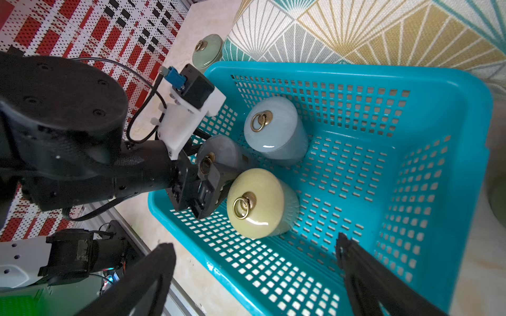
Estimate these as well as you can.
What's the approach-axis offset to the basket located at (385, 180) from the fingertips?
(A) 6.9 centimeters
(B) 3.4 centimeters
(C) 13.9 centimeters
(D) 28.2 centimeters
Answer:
(C) 13.9 centimeters
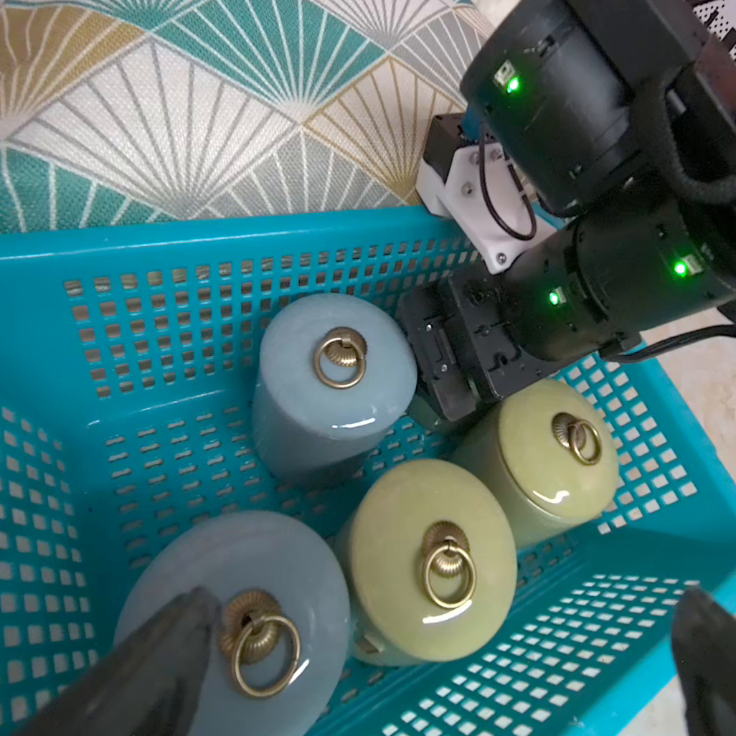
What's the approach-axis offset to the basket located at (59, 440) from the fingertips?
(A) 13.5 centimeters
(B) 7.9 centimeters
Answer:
(A) 13.5 centimeters
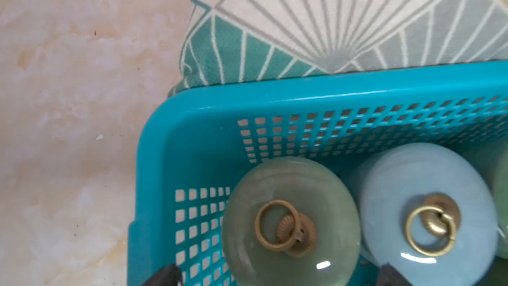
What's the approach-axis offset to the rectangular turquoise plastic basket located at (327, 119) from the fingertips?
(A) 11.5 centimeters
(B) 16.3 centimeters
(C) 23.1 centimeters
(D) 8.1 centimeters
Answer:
(D) 8.1 centimeters
